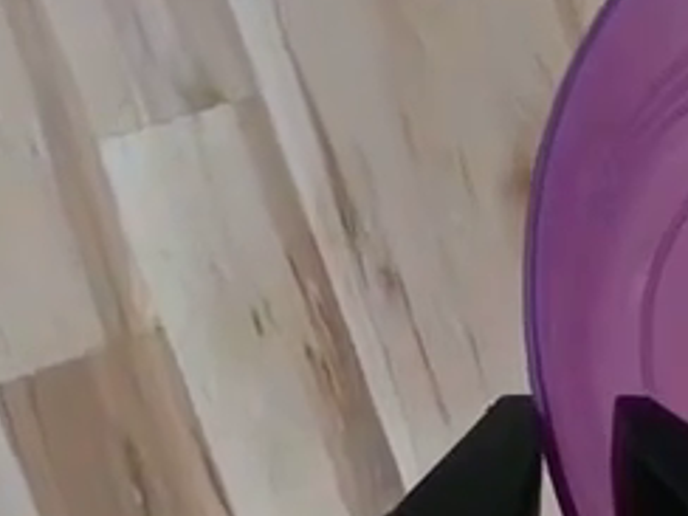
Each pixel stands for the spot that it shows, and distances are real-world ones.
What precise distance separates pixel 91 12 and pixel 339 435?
0.129 m

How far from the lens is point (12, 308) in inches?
9.65

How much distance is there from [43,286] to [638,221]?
17.0 cm

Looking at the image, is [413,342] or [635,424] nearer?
[635,424]

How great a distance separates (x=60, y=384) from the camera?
24.5cm

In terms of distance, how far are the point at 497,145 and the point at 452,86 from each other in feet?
0.069

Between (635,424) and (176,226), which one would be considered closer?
(635,424)

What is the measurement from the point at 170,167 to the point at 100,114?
22mm

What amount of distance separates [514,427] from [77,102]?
0.188 meters

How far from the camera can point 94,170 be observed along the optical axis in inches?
9.84

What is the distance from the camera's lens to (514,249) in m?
0.261

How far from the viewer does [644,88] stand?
0.386ft

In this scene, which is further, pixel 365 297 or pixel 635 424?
pixel 365 297

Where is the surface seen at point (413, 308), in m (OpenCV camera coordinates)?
(0.020, 0.014, 0.257)

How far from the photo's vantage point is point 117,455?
245 millimetres

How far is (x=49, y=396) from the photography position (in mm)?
245

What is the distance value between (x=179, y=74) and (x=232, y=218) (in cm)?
4.0

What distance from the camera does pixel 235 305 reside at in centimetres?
25.1

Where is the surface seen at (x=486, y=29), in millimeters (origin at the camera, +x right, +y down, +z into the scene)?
(42, -66, 265)

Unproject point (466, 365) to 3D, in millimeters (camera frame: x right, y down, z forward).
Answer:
(35, 31, 258)

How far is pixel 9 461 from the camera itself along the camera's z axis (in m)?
0.242
